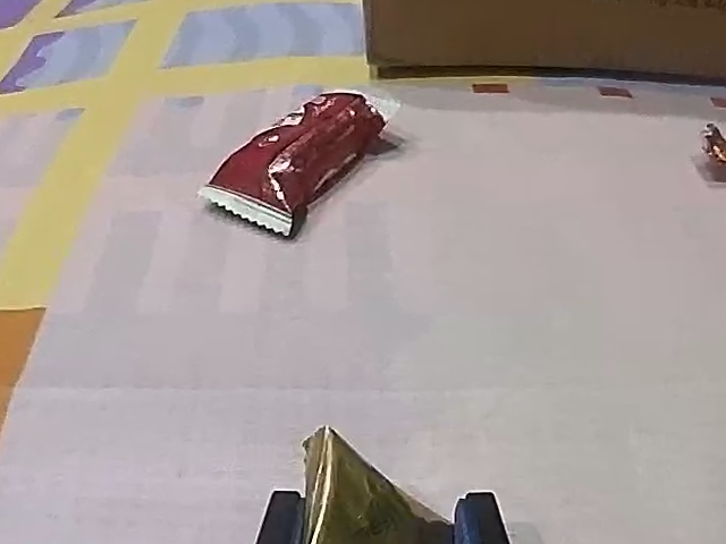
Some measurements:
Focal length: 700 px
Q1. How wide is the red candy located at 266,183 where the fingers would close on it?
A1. ~1.0 in

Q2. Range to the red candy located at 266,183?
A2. ~7.6 in

